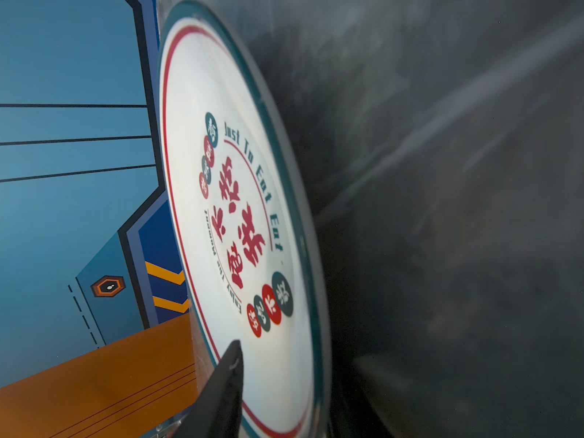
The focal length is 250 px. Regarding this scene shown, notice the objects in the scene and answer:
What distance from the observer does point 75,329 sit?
393mm

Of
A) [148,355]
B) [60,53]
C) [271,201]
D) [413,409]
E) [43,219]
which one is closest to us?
[413,409]

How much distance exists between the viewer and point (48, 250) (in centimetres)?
31.0

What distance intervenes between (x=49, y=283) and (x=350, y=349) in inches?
17.26

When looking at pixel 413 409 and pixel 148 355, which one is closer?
pixel 413 409

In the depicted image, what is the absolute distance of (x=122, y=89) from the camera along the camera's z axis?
268 mm

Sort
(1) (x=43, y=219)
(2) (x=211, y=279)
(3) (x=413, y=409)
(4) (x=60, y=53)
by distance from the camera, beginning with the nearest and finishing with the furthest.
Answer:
(3) (x=413, y=409)
(2) (x=211, y=279)
(4) (x=60, y=53)
(1) (x=43, y=219)

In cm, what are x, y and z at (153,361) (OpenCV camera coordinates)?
(-30.9, 29.5, 54.1)

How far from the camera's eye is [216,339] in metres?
0.185

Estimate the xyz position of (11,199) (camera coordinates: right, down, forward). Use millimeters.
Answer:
(-316, -21, 262)

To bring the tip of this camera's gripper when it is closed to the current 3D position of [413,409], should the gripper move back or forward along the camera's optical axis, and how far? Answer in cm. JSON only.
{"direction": "back", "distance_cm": 2.6}

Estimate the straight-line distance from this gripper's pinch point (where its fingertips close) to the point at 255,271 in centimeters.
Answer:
4.3

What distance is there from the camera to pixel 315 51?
0.070m

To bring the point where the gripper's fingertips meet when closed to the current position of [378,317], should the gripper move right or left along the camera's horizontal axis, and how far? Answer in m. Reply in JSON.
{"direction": "right", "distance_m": 0.030}

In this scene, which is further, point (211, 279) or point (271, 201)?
point (211, 279)

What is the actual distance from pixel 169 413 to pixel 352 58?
2.998 feet

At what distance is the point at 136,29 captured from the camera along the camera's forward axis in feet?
0.815

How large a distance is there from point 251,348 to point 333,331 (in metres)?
0.080

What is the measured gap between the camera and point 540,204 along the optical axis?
4.1 cm

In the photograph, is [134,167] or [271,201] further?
[134,167]

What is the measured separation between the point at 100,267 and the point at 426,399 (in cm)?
44.0

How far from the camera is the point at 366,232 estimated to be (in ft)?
0.229

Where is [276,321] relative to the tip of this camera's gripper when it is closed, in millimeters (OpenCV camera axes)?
(-3, -2, 24)

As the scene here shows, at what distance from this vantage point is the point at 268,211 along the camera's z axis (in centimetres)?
10.3

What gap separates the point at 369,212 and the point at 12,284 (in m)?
0.460

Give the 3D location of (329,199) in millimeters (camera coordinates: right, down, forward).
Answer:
(12, -6, 79)

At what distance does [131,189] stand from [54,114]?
11.0cm
